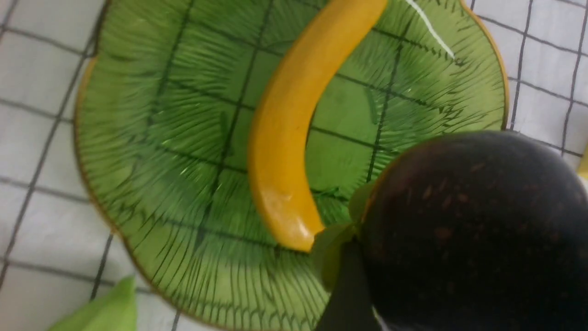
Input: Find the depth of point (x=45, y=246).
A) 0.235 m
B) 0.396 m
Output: A) 0.235 m
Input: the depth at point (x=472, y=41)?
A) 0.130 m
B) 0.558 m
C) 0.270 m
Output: C) 0.270 m
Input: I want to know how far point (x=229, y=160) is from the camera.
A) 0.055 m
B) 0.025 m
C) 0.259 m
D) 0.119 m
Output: C) 0.259 m
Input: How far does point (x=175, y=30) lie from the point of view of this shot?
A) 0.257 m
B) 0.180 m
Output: A) 0.257 m
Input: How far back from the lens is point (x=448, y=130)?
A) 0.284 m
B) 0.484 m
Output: A) 0.284 m
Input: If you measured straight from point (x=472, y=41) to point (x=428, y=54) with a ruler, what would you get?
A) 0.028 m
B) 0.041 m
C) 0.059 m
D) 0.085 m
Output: A) 0.028 m
